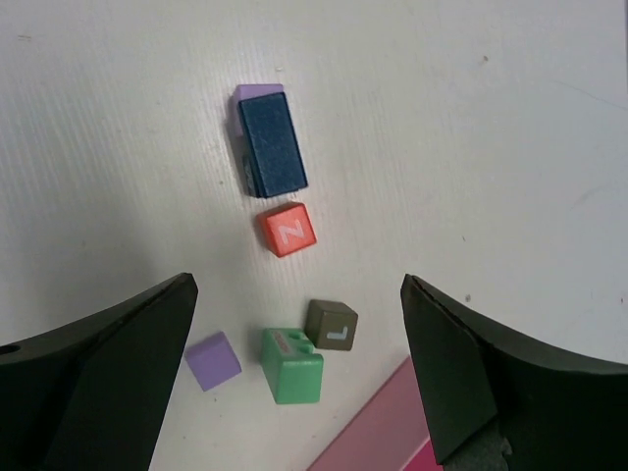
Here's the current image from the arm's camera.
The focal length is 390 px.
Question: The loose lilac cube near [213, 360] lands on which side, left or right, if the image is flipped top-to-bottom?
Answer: left

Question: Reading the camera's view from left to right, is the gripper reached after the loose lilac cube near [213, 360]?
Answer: yes

